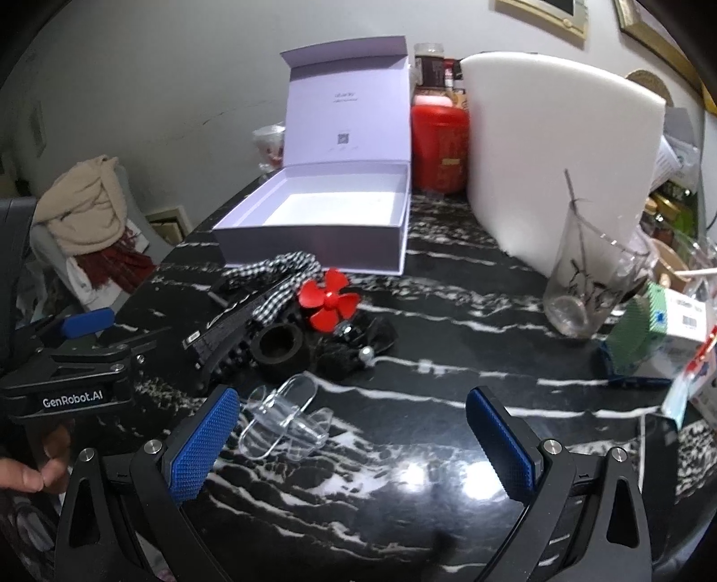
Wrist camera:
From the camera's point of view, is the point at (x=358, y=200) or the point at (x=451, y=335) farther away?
the point at (x=358, y=200)
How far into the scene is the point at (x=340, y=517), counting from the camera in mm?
roughly 133 mm
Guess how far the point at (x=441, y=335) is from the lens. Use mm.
roughly 227 mm
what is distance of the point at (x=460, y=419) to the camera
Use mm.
roughly 173 mm
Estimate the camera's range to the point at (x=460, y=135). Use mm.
roughly 350 mm
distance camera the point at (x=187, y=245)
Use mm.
roughly 402 mm
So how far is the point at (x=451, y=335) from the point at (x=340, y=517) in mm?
roughly 167 mm
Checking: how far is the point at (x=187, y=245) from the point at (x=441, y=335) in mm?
roughly 417 mm
